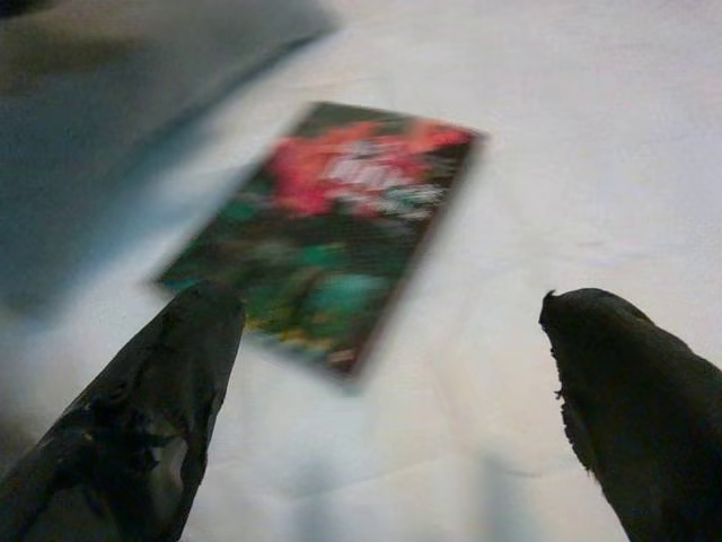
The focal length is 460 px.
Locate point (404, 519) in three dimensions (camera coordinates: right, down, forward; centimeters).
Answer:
(1.9, 11.0, 20.1)

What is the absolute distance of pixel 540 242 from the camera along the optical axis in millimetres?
268

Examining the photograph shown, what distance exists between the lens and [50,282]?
0.913 ft

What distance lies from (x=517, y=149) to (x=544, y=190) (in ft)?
0.134

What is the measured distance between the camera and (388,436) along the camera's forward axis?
0.216 metres

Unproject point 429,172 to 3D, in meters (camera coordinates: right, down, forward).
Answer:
(0.045, -0.064, 0.301)

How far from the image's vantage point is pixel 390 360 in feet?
0.766

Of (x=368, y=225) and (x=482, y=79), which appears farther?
(x=482, y=79)

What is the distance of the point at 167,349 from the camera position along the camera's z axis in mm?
72

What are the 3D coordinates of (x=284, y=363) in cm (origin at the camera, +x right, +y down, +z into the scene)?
(-4.0, 4.9, 24.0)

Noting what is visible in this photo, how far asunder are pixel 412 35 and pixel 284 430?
0.362 meters

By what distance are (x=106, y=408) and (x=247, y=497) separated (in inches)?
7.28

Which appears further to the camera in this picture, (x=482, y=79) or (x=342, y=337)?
(x=482, y=79)

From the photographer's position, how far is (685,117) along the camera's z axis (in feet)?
1.065

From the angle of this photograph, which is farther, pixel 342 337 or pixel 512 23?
pixel 512 23

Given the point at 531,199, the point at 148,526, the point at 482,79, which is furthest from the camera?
the point at 482,79

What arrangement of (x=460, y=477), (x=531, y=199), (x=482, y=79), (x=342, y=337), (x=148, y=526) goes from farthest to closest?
(x=482, y=79) → (x=531, y=199) → (x=342, y=337) → (x=460, y=477) → (x=148, y=526)

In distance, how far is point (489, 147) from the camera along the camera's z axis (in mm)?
319

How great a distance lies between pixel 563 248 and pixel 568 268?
0.045 ft

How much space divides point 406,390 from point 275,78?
29.0 cm

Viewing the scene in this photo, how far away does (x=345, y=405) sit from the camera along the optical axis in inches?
8.90

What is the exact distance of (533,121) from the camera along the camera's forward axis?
33.3 cm

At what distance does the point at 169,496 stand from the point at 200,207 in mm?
262
